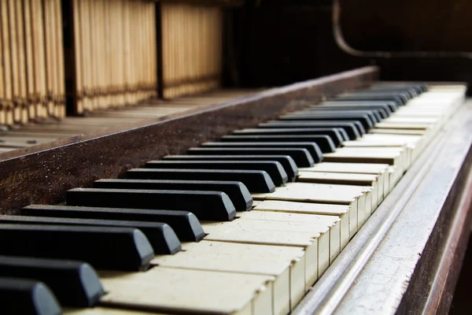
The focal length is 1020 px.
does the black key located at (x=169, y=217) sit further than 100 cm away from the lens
no
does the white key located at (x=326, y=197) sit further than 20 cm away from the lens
yes
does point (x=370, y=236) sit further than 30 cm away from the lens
yes
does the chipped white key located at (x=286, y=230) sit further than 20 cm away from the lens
yes
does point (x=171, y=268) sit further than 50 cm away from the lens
no
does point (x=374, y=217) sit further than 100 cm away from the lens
no
